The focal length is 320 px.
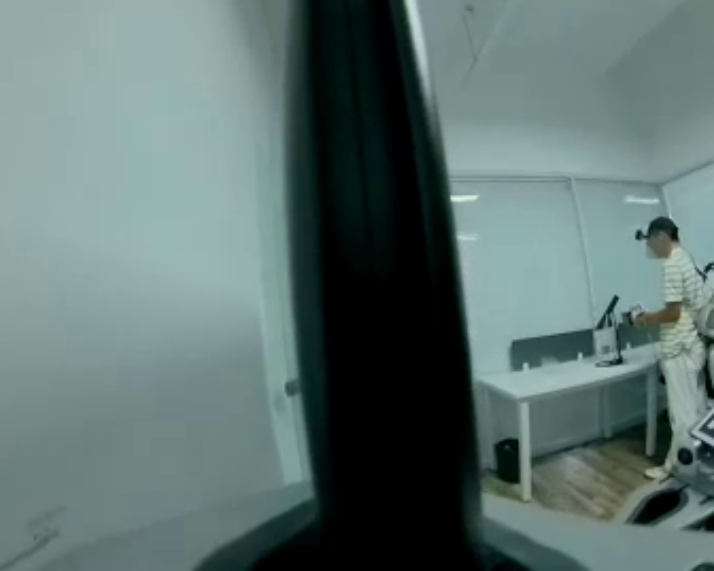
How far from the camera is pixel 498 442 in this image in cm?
207.3

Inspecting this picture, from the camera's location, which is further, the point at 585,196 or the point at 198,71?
the point at 585,196

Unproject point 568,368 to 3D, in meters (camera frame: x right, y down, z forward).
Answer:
(1.522, 0.576, 1.969)

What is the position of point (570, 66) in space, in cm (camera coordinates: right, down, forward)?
(198.7, -219.0, 243.6)

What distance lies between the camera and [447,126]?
2411 millimetres

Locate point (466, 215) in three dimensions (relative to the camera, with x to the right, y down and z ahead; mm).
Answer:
(821, -546, 2338)

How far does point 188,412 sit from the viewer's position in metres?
0.770

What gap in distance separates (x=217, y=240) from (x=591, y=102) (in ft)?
11.223

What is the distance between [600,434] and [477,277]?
1.805 meters

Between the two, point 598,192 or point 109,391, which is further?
point 598,192

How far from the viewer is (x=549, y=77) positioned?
8.055 ft

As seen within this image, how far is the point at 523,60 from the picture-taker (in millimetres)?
2438

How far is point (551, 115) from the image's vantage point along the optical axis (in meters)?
2.419

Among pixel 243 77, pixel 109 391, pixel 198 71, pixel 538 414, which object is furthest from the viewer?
pixel 538 414

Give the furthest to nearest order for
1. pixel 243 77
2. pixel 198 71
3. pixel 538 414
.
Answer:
pixel 538 414 > pixel 243 77 > pixel 198 71

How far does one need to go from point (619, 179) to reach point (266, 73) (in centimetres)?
302.3

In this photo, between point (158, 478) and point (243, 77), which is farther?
point (243, 77)

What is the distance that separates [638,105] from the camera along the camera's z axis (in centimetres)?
237.6

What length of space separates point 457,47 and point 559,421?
10.699 feet

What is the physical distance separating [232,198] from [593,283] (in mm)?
2671

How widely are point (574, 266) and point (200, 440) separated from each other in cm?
273.4

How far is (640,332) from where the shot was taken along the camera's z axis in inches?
86.31

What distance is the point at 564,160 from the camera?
2.375 m
